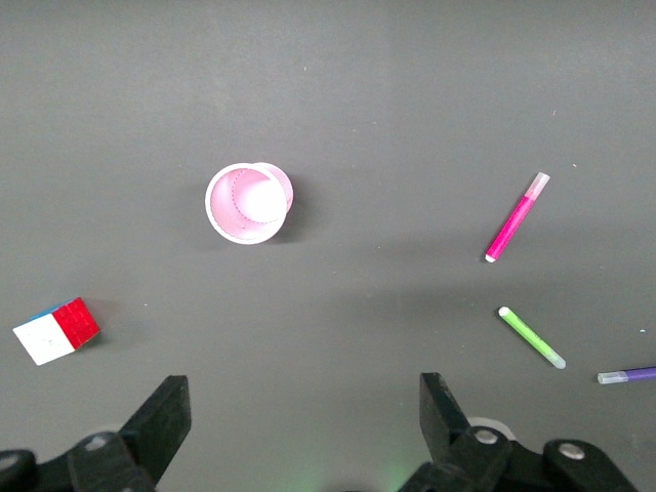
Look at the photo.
The pale pink translucent plastic cup is located 40.0 cm from the end effector's fingertips.
